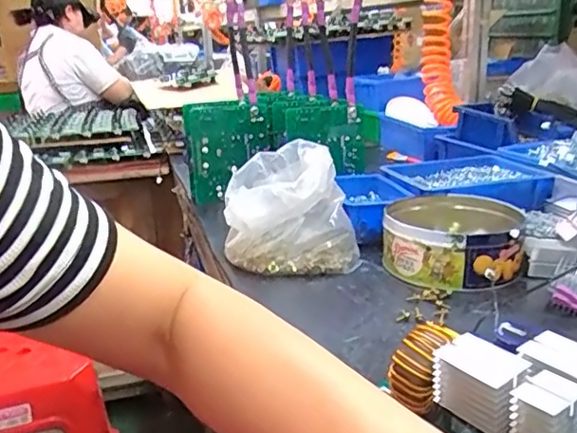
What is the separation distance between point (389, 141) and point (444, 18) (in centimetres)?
28.1

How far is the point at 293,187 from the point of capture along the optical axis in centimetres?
61.5

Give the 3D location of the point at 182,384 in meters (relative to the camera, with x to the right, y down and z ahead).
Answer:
(-0.063, 0.100, 0.341)

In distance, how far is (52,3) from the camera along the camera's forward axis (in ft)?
7.602

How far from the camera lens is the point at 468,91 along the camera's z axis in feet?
4.056

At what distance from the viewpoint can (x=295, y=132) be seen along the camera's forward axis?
869mm

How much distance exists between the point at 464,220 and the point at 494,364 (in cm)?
40.1

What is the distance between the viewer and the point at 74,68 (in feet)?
7.288

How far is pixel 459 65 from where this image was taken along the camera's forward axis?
4.024 feet

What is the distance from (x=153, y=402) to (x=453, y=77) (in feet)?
3.793

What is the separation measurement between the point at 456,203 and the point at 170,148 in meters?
0.812

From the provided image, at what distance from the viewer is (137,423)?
1526mm

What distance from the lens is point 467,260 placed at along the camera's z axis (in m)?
0.574

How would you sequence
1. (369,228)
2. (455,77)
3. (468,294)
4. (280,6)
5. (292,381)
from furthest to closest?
(280,6), (455,77), (369,228), (468,294), (292,381)

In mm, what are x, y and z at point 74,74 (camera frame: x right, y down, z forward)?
(-826, -547, 2212)

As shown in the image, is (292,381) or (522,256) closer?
(292,381)

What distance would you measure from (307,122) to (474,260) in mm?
389

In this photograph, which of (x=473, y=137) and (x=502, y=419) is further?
(x=473, y=137)

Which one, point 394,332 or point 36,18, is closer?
point 394,332

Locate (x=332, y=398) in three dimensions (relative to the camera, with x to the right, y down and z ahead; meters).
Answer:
(0.022, 0.090, 0.284)

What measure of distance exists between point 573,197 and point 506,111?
0.976 feet

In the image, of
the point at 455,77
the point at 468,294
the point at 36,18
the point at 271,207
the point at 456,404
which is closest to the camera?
the point at 456,404

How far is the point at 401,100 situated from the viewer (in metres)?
1.300
